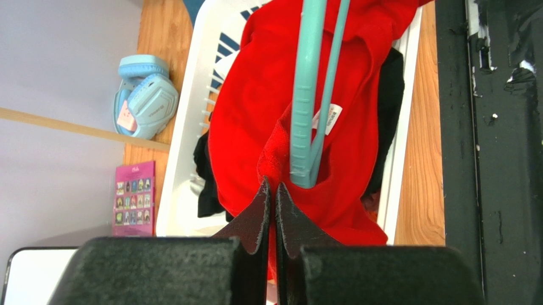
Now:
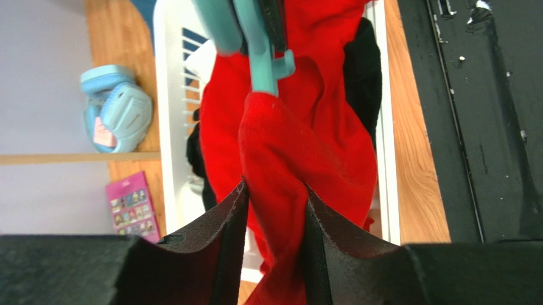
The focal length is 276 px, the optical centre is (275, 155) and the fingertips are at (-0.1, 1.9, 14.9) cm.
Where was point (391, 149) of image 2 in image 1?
[396, 190]
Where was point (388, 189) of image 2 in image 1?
[386, 231]
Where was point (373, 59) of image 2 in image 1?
[395, 92]
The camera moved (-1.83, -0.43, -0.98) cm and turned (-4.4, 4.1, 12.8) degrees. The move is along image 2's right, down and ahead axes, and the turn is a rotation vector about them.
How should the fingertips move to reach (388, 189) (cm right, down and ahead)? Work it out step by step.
Match in image 1: (386, 231)
Lens distortion: small
Corrected for the turn = (386, 231) rotated by (4.4, -4.1, -12.8) degrees = (373, 184)
Shift in x = 373 − 388 = -15 px
Pixels from centre = 373 − 275 = 98 px
Depth = (focal length × move right − pixels from centre × move ahead) ÷ shift = (276 × (-1.83) − 98 × (-0.98)) ÷ (-15) = (-505.08 − (-96.04)) ÷ (-15) = -409.04 ÷ (-15) = 27.3 cm
Right of the camera = (x − centre x) × depth ÷ focal length = (388 − 275) × 27.3 ÷ 276 = 11.2 cm
Down from the camera = (y − centre y) × depth ÷ focal length = (189 − 155) × 27.3 ÷ 276 = 3.4 cm
Offset = (right, down, depth) − fingertips = (11.2, 3.4, 27.3) − (-0.1, 1.9, 14.9) = (11.3, 1.5, 12.4) cm
Between the fingers? no
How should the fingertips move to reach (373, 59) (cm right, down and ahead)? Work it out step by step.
Match in image 1: (395, 92)
Lens distortion: small
Corrected for the turn = (395, 92) rotated by (4.4, -4.1, -12.8) degrees = (356, 48)
Shift in x = 356 − 373 = -17 px
Pixels from centre = 356 − 275 = 81 px
Depth = (focal length × move right − pixels from centre × move ahead) ÷ shift = (276 × (-1.83) − 81 × (-0.98)) ÷ (-17) = (-505.08 − (-79.38)) ÷ (-17) = -425.7 ÷ (-17) = 25.0 cm
Right of the camera = (x − centre x) × depth ÷ focal length = (373 − 275) × 25.0 ÷ 276 = 8.9 cm
Down from the camera = (y − centre y) × depth ÷ focal length = (59 − 155) × 25.0 ÷ 276 = -8.7 cm
Offset = (right, down, depth) − fingertips = (8.9, -8.7, 25.0) − (-0.1, 1.9, 14.9) = (9.0, -10.6, 10.1) cm
Between the fingers? no
